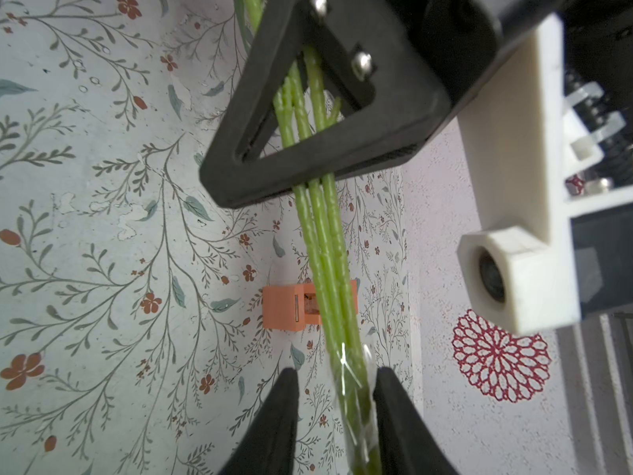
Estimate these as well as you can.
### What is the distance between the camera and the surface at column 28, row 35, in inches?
approximately 8.0in

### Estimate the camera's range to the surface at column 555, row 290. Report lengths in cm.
approximately 7.5cm

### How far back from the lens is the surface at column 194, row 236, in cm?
approximately 27.1cm

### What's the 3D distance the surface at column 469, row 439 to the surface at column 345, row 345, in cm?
approximately 63.4cm

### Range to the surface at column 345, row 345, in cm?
approximately 9.2cm

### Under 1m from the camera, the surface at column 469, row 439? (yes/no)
yes

